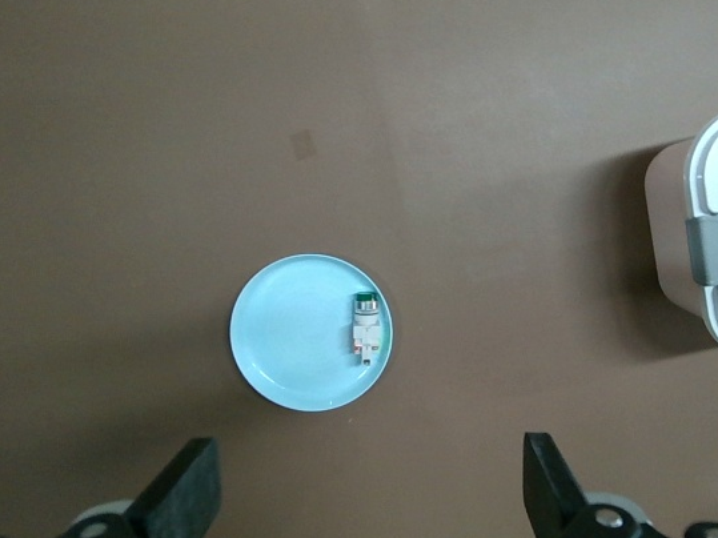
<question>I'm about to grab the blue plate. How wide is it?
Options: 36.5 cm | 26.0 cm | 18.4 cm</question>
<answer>18.4 cm</answer>
